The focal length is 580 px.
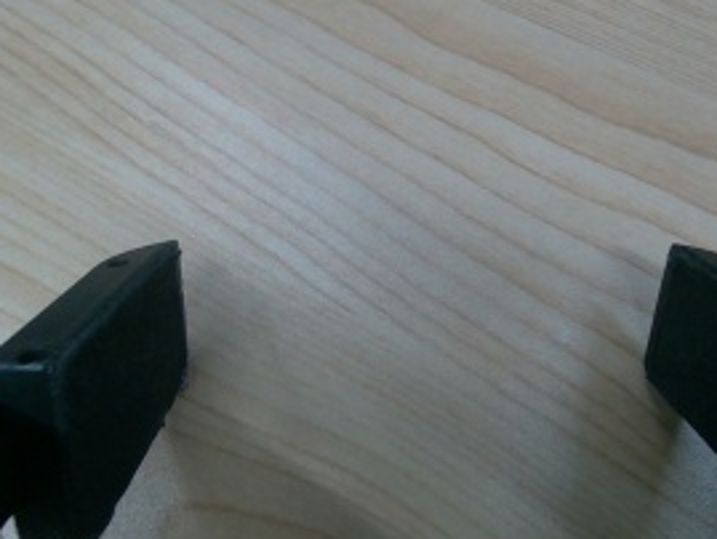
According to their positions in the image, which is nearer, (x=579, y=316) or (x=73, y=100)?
(x=579, y=316)

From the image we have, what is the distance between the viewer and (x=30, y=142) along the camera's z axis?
0.124 m

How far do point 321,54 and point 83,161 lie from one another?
0.191 feet

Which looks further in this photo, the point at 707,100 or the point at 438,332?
the point at 707,100

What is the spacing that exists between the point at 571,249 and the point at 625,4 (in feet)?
0.239

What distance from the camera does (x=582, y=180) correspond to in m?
0.119

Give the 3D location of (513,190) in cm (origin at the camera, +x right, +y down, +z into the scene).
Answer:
(3.2, -1.6, 11.8)

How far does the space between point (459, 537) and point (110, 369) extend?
0.059m

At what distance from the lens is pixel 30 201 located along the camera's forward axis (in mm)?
118

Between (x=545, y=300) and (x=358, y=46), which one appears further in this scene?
(x=358, y=46)

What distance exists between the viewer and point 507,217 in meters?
0.116

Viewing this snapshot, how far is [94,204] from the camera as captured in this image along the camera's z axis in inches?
4.63

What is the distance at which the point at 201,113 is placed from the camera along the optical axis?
5.01 inches

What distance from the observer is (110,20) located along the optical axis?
0.459ft

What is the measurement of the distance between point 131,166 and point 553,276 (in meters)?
0.089

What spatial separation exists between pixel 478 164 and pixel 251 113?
5.1 centimetres

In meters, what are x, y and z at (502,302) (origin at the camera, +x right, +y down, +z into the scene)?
(0.027, 0.006, 0.108)

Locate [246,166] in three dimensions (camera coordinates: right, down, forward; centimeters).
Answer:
(-2.4, -2.2, 12.1)

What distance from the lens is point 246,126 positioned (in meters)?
0.125

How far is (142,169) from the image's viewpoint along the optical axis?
121 mm
